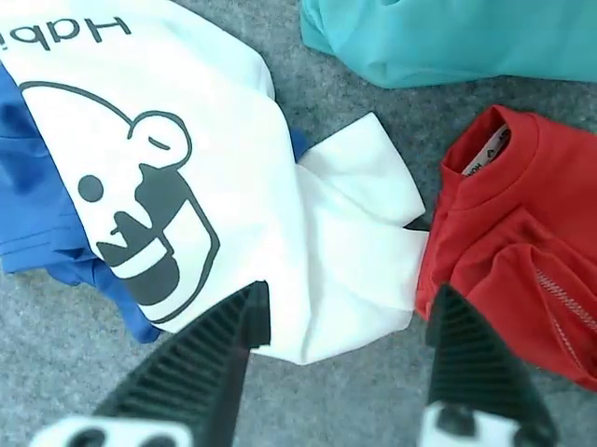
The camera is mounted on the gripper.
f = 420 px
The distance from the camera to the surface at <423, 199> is 249 millimetres.
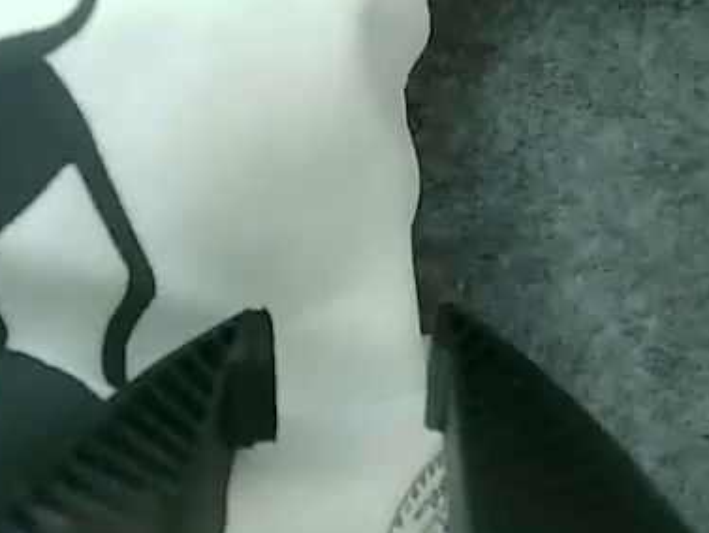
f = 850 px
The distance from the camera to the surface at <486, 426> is 107 millimetres.
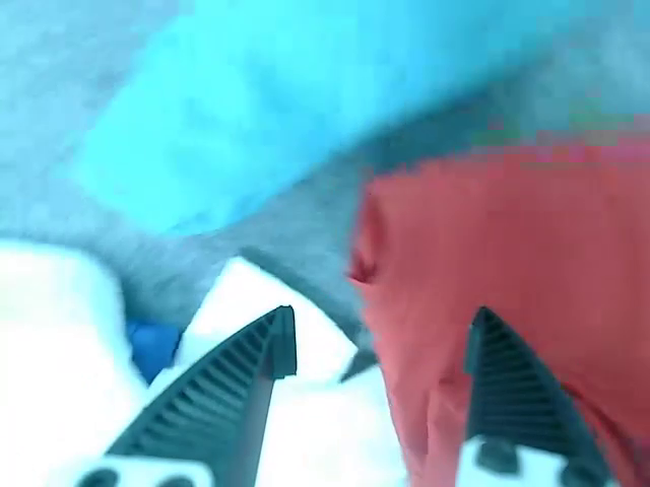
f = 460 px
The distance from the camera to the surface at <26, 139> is 206 millimetres.
